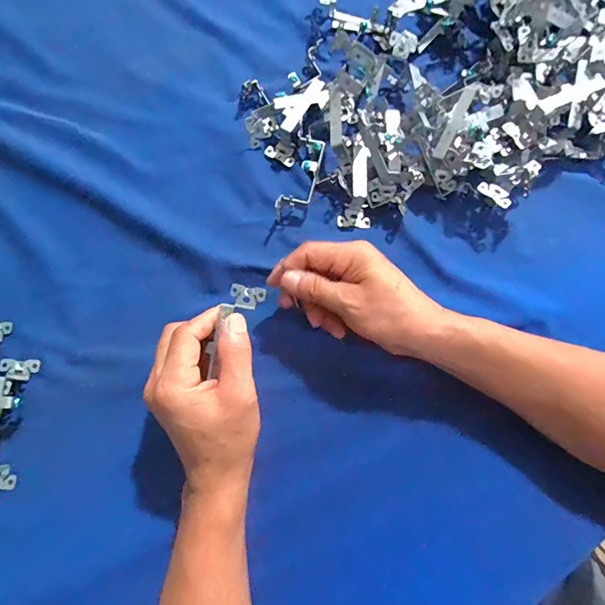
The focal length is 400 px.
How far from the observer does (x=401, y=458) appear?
0.51 meters

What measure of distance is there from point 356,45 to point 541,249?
0.30m

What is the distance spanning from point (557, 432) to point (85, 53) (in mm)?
609

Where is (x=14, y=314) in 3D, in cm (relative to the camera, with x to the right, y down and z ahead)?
(-26.7, 1.1, 37.4)

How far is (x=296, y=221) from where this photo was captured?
1.337 feet

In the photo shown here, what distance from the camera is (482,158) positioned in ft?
1.24

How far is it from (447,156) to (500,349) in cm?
19.4

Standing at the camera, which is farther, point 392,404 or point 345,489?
point 345,489

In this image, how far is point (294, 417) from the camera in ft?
1.66

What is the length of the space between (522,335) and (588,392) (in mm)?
60

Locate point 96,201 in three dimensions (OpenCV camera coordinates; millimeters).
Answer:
(-204, -100, 398)

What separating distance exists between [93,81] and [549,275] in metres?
0.53

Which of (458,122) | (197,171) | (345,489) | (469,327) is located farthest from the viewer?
(345,489)

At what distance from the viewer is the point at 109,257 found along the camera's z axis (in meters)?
0.39

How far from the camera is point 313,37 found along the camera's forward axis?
0.47 metres

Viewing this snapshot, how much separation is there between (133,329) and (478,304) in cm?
32.0

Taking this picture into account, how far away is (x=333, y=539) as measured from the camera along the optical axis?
47.4 centimetres

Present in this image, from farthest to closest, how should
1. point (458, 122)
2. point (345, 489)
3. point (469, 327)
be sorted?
point (345, 489) → point (458, 122) → point (469, 327)

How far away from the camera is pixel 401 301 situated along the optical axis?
0.31m

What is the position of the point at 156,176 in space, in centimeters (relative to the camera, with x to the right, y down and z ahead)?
(-14.8, -12.8, 40.9)

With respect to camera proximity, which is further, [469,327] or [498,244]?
[498,244]

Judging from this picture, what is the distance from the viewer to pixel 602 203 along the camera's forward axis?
0.42 meters

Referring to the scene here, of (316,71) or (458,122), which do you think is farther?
(316,71)
